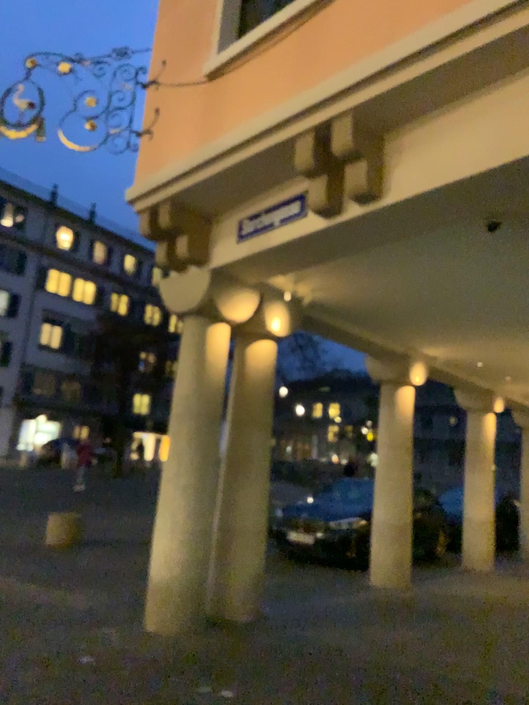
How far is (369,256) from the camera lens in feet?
14.8

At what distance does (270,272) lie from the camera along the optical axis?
16.2ft

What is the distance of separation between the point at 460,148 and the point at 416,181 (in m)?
0.30

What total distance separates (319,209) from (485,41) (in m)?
1.39

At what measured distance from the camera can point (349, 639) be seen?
4.77m

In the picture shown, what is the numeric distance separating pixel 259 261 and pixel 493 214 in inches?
72.1

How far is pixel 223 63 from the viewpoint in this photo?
15.6ft

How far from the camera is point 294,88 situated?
3.90 metres

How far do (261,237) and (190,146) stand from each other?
1000 mm

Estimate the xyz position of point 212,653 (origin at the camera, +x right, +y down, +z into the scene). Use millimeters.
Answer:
(-373, 2239, 4336)

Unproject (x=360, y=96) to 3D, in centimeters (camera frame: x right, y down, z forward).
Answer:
(56, -143, 342)

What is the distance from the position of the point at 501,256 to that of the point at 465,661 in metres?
3.02

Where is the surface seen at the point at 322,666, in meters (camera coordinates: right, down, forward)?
(0.41, 2.24, 4.15)

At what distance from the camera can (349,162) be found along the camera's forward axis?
3.71m

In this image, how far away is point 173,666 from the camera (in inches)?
156

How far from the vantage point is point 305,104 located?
3691 mm

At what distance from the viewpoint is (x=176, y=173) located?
15.8 feet
